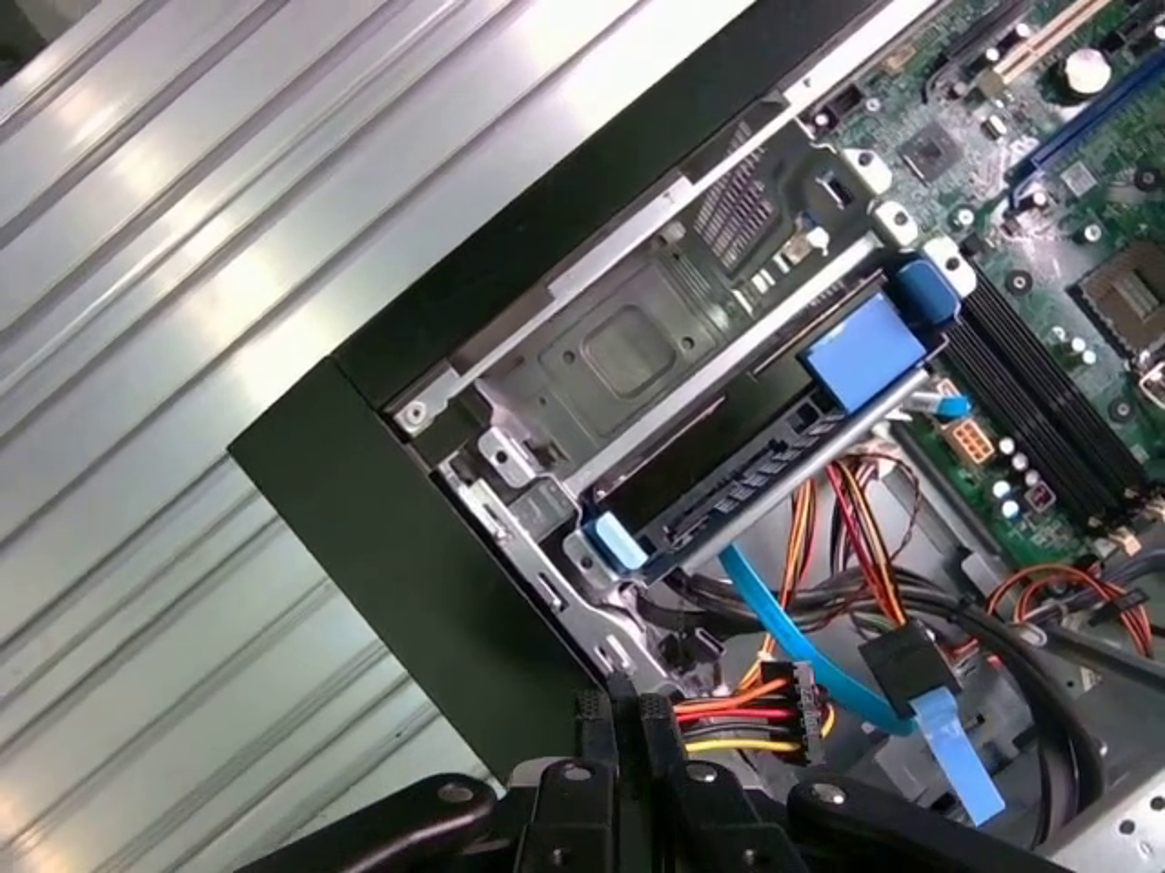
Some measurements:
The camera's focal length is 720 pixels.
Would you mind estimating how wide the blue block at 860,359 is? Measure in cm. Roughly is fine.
about 3 cm

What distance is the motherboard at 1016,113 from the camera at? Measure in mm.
about 328 mm

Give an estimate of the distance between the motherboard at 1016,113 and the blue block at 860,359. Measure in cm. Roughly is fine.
about 23 cm

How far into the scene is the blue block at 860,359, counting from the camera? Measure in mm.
about 192 mm

